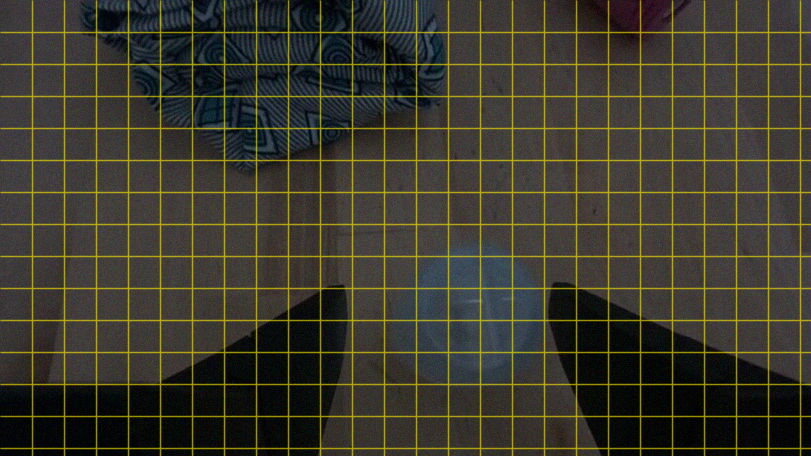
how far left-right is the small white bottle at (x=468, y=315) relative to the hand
3 millimeters to the right
